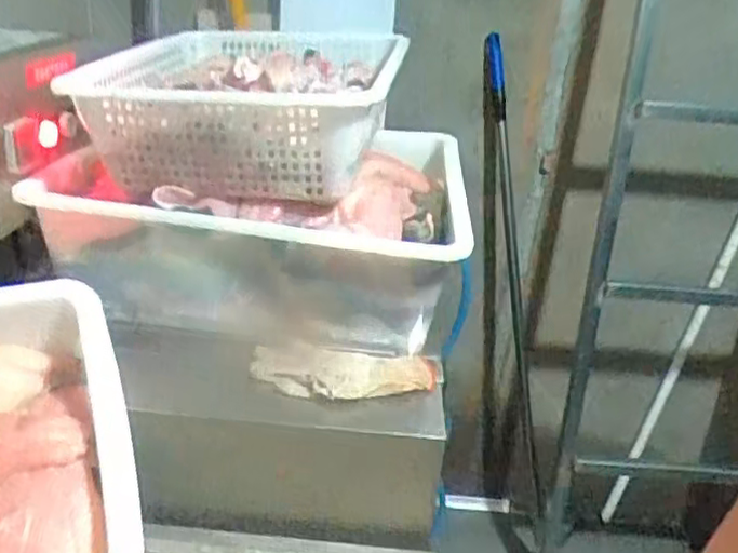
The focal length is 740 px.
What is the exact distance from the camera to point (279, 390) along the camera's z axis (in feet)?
2.513

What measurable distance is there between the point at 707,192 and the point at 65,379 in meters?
1.574

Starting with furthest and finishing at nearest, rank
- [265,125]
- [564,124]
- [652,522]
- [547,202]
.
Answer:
[652,522], [547,202], [564,124], [265,125]

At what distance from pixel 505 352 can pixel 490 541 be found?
1.651 feet

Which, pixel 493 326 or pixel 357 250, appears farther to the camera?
pixel 493 326

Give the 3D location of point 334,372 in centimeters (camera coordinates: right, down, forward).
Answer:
(-3.6, 10.0, 77.5)

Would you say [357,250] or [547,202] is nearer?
[357,250]

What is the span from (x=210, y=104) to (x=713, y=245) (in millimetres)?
1528

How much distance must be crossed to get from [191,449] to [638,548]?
1.733 meters

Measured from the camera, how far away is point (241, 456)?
0.789m

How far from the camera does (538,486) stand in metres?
2.216

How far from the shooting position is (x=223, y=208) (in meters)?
0.805

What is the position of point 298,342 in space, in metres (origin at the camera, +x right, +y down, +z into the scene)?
(-0.079, 0.075, 0.835)

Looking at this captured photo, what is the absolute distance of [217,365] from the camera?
78.7cm

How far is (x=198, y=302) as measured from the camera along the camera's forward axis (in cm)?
83.5

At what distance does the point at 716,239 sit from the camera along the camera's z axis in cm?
184.7

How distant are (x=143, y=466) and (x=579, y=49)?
45.40 inches

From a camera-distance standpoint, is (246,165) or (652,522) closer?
(246,165)

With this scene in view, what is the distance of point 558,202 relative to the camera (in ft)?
6.357

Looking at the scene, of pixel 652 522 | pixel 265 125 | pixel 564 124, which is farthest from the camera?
pixel 652 522

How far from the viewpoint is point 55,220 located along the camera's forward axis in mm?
803

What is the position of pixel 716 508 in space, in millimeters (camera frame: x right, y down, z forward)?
(1028, 685, 2183)

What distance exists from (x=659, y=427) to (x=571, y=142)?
2.808 feet
